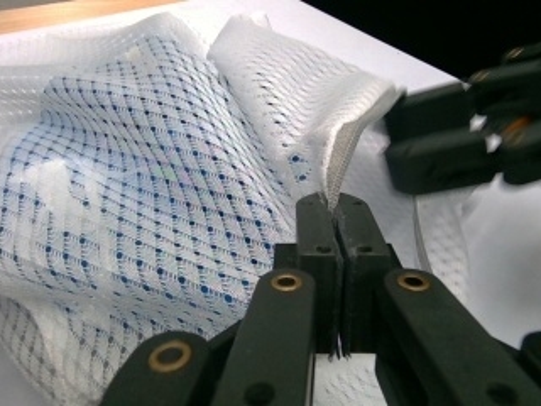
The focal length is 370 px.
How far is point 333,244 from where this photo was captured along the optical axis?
8.0 cm

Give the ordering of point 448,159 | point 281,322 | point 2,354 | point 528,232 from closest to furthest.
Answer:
1. point 281,322
2. point 448,159
3. point 2,354
4. point 528,232

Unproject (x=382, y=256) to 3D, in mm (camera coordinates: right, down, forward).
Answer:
(23, 11, 74)

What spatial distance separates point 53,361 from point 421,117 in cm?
17.8

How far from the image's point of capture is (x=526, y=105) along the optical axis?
15.6cm

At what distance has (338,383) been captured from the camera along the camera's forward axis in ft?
0.517

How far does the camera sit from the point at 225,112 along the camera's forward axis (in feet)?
0.516

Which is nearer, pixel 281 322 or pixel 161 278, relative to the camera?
pixel 281 322

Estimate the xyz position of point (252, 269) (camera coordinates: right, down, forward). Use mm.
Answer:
(-6, 24, 132)

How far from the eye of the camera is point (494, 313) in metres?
0.189

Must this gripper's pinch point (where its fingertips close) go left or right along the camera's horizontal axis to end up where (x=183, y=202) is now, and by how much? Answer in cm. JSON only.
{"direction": "left", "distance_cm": 5.0}

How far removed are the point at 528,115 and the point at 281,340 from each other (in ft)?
0.545

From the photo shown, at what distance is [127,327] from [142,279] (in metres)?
0.025

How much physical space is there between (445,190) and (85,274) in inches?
5.18

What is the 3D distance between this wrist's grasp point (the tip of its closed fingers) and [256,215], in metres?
0.032

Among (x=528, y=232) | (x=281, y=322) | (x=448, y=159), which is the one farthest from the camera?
(x=528, y=232)

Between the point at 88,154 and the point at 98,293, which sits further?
the point at 88,154

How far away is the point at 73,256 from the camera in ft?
0.413

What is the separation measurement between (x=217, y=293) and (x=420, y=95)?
0.411ft

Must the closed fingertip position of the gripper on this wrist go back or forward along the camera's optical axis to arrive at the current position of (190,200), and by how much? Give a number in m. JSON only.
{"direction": "forward", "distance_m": 0.029}

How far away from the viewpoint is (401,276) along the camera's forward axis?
0.070 meters

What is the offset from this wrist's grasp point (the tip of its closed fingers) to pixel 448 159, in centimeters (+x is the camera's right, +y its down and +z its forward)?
(4.5, -2.1, 1.0)

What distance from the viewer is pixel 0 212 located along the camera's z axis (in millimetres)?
124

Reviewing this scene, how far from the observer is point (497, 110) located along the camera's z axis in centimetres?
16.1

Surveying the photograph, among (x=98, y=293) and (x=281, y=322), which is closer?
(x=281, y=322)

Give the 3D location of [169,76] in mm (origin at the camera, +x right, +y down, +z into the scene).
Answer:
(-44, -55, 161)

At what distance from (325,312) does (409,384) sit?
0.83 inches
